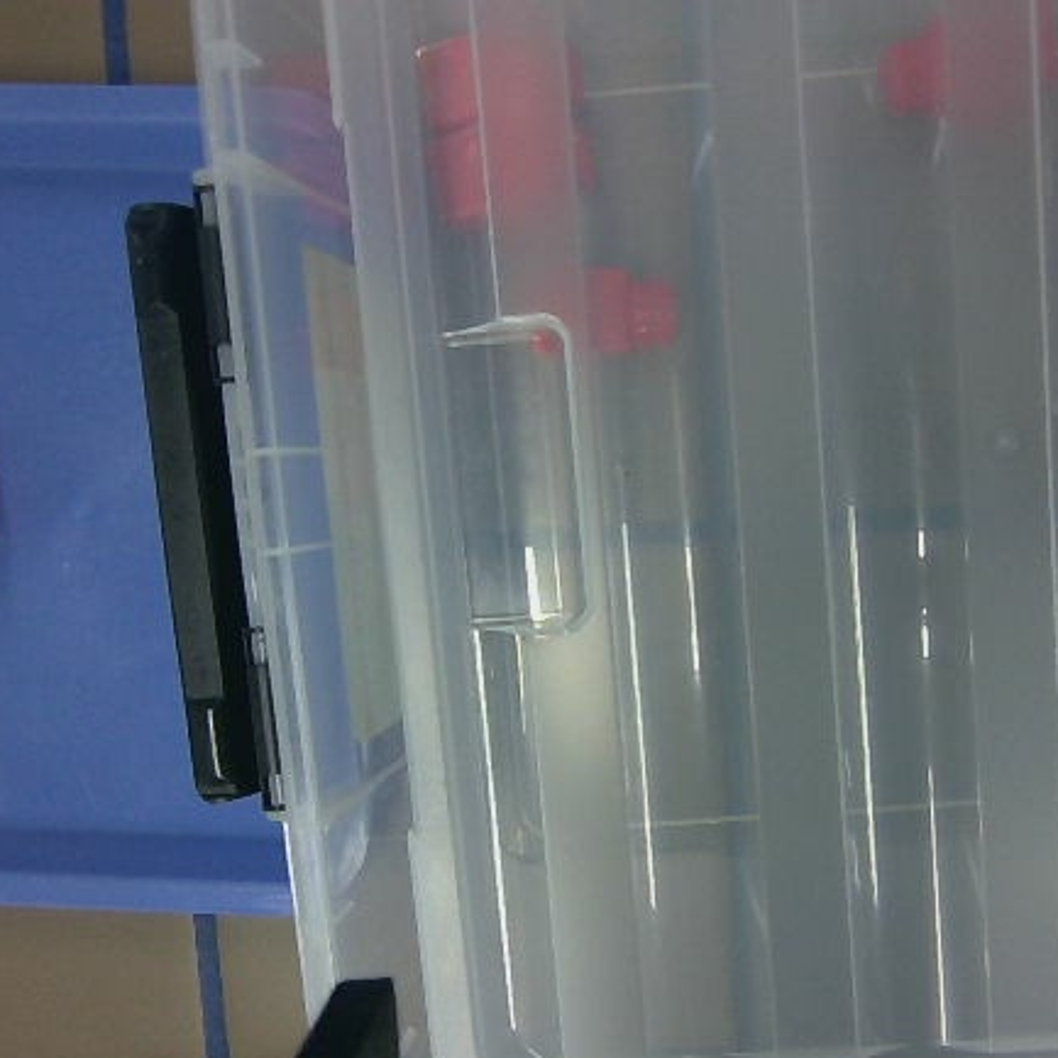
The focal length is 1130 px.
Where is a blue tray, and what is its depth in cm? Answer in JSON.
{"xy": [25, 775], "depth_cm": 49.7}
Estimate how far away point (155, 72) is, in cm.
46.1
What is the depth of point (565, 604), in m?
0.48
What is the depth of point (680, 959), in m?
0.49
